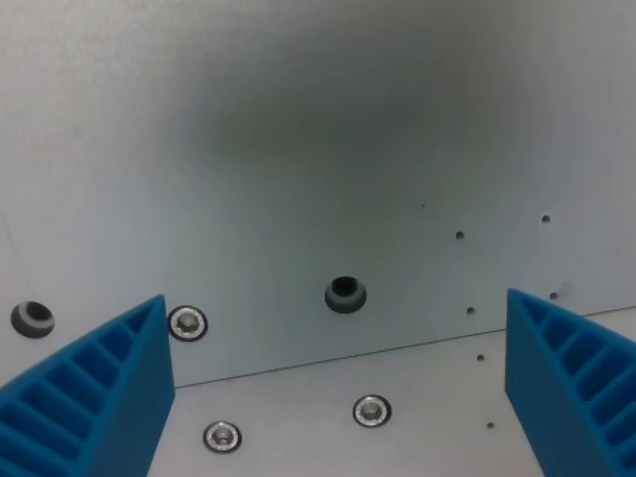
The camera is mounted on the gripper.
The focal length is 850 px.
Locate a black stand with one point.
I'd need a view that shows the black stand, and this one doesn't.

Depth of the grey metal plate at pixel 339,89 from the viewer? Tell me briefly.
Roughly 26.4 centimetres from the viewpoint.

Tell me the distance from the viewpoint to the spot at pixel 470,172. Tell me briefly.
Somewhere near 27.6 centimetres.

